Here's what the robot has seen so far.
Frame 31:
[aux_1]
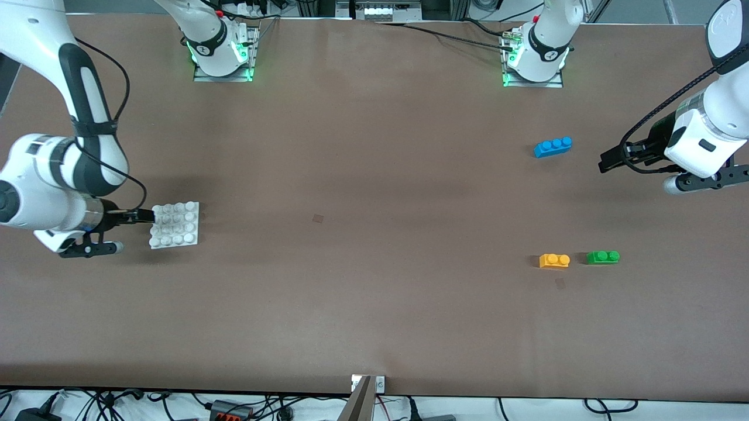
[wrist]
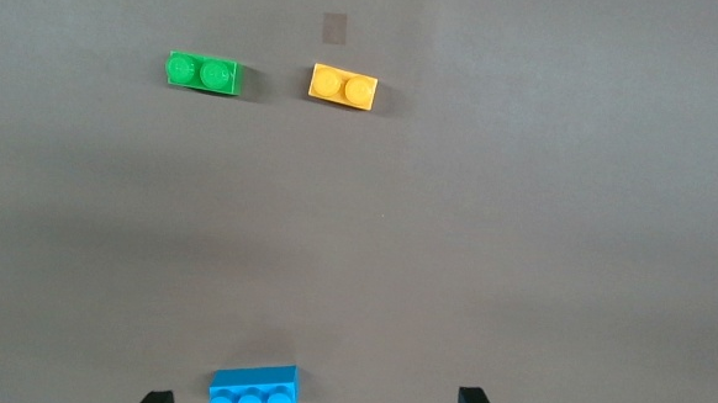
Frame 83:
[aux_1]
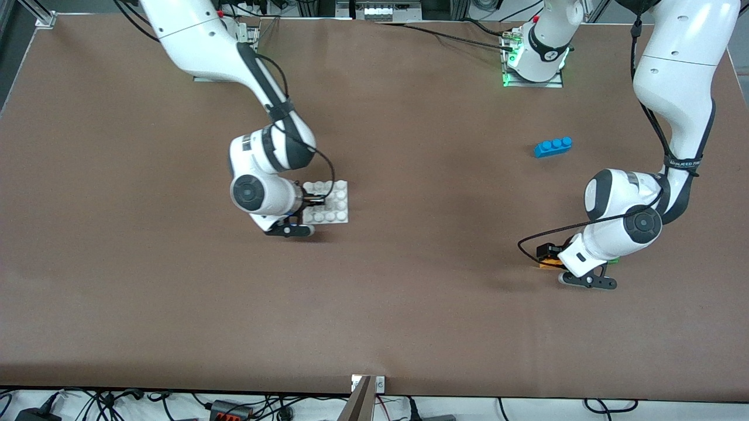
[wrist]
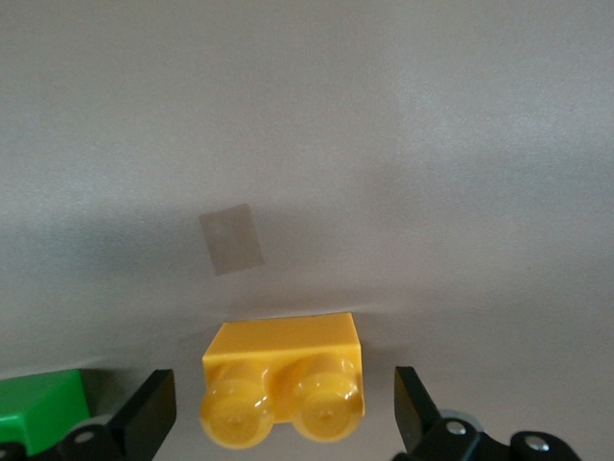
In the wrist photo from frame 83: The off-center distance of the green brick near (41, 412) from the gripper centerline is four inches left.
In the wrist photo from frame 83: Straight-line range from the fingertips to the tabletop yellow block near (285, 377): one inch.
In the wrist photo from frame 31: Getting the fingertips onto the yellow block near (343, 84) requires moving zero inches right, six inches up and twelve inches forward.
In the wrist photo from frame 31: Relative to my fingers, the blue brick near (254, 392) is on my left.
